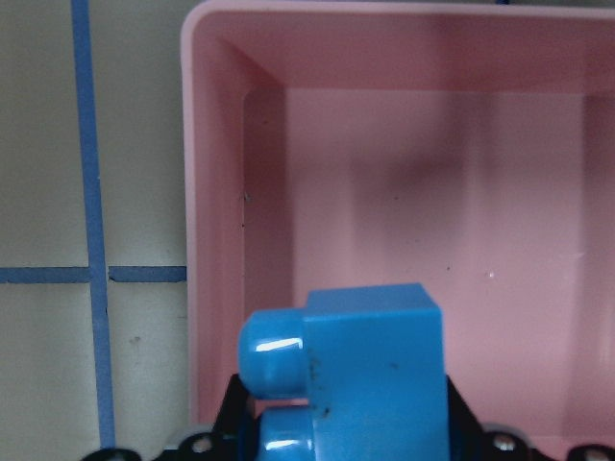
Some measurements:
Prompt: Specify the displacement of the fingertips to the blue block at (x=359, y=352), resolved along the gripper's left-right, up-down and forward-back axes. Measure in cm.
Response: 0 centimeters right, 3 centimeters up and 3 centimeters back

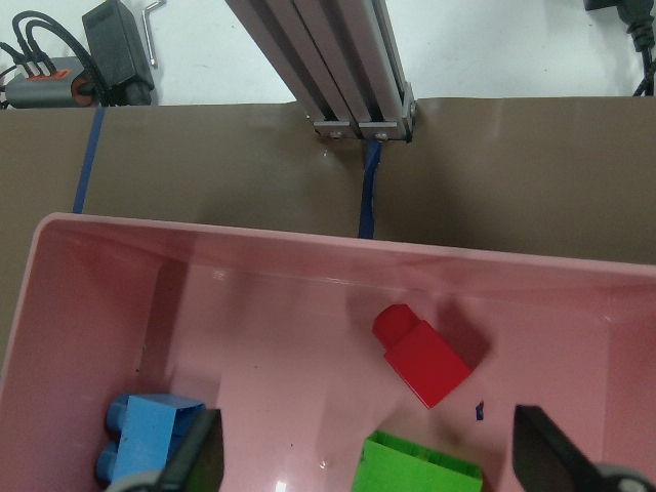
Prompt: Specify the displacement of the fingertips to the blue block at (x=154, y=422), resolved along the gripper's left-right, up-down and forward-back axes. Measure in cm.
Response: 12 centimeters left, 7 centimeters down and 13 centimeters forward

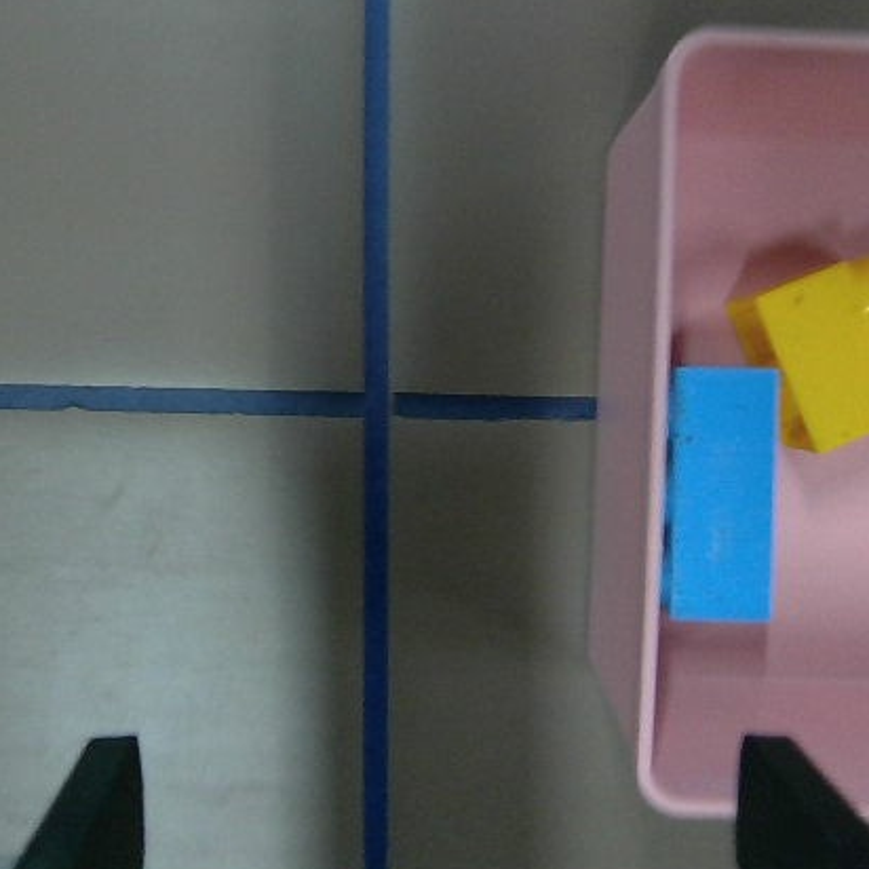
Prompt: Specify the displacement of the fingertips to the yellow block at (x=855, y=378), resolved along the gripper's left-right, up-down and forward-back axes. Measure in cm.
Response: 17 centimeters right, 4 centimeters up and 22 centimeters forward

